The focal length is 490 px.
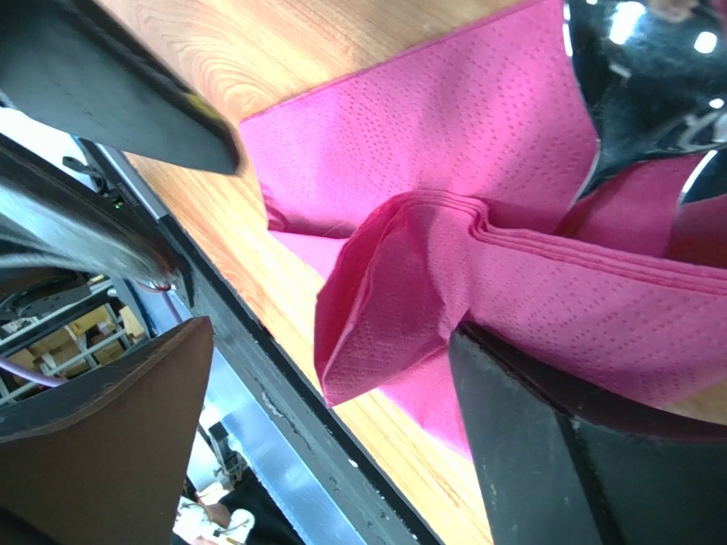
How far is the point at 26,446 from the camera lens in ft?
0.193

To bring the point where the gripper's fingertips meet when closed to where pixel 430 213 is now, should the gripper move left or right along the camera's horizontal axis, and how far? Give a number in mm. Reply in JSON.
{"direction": "right", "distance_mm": 27}

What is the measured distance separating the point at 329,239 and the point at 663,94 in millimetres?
123

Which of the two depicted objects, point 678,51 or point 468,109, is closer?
point 678,51

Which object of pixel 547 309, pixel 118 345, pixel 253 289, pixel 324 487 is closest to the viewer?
pixel 547 309

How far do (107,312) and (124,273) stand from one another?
183.19 inches

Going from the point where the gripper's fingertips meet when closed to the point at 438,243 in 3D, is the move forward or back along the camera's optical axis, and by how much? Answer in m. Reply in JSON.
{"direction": "back", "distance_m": 0.019}

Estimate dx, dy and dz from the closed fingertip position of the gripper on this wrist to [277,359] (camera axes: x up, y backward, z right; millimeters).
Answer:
(-48, -210, -54)

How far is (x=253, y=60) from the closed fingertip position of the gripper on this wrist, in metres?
0.098

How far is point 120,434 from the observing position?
0.085 metres

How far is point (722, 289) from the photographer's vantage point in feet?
0.238

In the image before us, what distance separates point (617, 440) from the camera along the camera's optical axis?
0.214ft

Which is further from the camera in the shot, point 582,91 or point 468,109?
point 468,109

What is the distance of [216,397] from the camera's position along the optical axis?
0.663 m

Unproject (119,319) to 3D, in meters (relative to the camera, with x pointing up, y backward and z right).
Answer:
(-0.414, -4.202, -2.171)

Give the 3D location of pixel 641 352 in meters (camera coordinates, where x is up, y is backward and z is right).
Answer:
(-0.014, -0.086, 0.048)

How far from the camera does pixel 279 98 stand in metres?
0.169

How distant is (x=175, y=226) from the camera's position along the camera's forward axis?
15.97 inches

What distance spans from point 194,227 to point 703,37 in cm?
31.9

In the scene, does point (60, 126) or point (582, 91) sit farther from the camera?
point (60, 126)

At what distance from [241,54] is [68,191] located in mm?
115

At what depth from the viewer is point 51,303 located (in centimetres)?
40.0

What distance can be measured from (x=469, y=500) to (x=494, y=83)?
18.5 cm

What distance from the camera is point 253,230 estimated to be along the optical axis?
25.5 centimetres

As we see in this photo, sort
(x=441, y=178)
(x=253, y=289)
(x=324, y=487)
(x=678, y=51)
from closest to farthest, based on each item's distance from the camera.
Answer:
(x=678, y=51) → (x=441, y=178) → (x=253, y=289) → (x=324, y=487)

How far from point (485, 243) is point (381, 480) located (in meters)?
0.251

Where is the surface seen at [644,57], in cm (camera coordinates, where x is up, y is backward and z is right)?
(3.4, -7.8, 4.4)
